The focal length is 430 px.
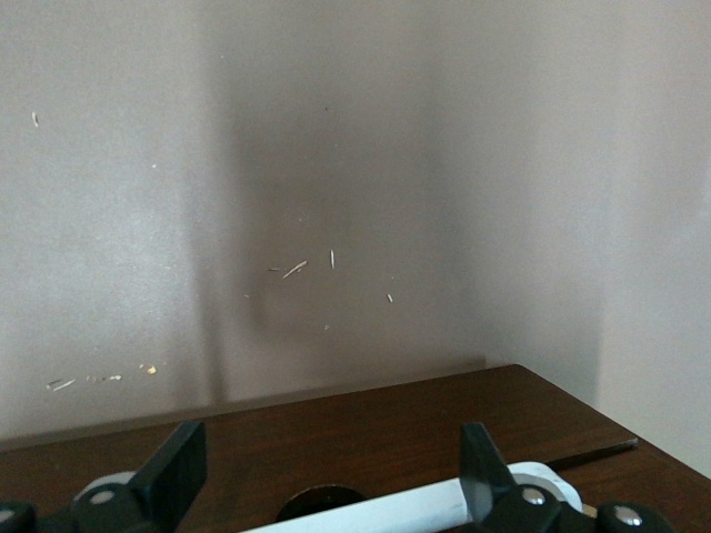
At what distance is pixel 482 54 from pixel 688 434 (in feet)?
1.261

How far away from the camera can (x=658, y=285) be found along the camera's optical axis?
1.149ft

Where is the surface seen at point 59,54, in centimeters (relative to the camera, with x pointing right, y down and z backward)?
(-14.7, -10.6, -20.9)

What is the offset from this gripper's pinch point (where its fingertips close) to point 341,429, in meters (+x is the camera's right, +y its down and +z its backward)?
(0.001, 0.025, -0.073)

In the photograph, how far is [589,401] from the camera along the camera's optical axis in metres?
0.351

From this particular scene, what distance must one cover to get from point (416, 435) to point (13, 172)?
0.804 feet

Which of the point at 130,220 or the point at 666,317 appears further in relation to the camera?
the point at 666,317

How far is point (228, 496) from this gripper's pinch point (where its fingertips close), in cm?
6.2

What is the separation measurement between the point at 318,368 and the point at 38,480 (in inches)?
5.94

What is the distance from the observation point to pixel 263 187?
0.814ft

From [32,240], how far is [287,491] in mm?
180

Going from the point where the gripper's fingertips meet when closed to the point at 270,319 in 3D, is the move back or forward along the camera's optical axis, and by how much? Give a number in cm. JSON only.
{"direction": "forward", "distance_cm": 9.8}

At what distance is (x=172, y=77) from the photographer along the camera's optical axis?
22.5 centimetres

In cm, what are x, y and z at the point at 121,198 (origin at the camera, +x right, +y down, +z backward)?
(-12.7, -3.9, -22.8)

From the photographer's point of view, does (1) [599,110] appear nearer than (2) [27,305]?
No

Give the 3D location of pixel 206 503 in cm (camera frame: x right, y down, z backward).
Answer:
(-6.5, 9.9, -18.2)

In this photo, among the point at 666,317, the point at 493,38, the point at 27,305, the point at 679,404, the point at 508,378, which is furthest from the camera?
the point at 679,404

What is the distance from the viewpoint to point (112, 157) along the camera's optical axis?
8.80 inches

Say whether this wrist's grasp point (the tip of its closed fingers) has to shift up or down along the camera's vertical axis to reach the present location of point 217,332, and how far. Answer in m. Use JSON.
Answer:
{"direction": "up", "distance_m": 0.026}

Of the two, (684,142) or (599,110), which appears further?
(684,142)

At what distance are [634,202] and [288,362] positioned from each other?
0.285 meters

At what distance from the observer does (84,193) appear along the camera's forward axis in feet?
0.731

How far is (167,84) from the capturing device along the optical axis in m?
0.225

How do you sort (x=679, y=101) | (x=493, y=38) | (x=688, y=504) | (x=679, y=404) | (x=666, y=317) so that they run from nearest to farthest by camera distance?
(x=688, y=504), (x=493, y=38), (x=679, y=101), (x=666, y=317), (x=679, y=404)

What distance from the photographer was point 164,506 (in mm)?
121

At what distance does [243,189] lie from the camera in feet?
0.804

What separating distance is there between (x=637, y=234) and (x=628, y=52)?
0.437 ft
